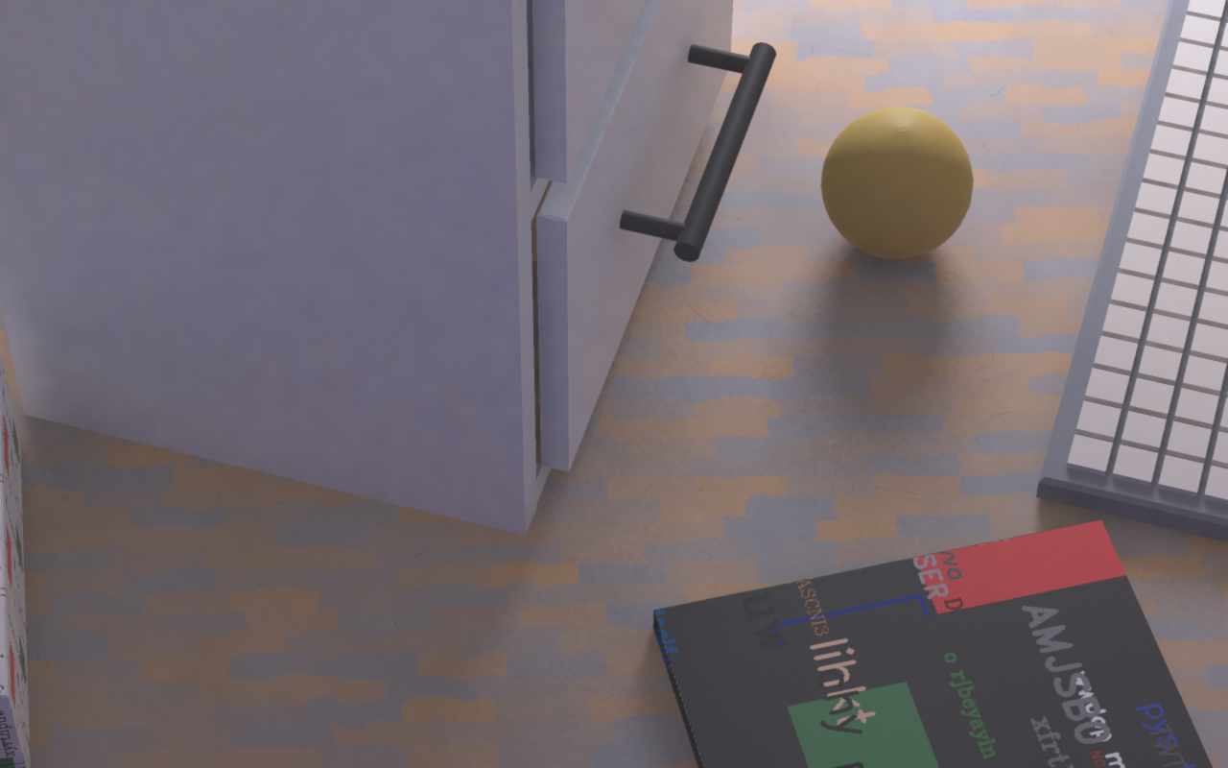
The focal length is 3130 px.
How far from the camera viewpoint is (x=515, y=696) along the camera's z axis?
1231 mm

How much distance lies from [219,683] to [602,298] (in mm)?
217

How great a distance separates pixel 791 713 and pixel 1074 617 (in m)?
0.123

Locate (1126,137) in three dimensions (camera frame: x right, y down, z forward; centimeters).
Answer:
(23.5, -11.3, 143.5)

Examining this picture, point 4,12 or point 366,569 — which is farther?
point 366,569

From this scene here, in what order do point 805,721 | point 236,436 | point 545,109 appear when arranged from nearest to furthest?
point 545,109
point 805,721
point 236,436

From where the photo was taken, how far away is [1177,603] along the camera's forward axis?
1.263 m

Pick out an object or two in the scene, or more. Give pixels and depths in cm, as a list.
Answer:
- ball (897, 182): 133.6 cm

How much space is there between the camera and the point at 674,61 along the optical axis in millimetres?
1307

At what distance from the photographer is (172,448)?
1311 millimetres

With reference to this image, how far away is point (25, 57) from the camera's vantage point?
3.783 feet

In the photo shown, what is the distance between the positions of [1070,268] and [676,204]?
6.99 inches

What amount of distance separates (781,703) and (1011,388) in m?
0.202

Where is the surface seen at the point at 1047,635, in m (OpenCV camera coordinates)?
(0.171, 0.099, 1.236)

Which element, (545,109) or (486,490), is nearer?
(545,109)

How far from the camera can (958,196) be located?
1348mm

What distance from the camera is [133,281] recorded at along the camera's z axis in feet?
4.049

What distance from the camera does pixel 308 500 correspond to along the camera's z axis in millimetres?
1295
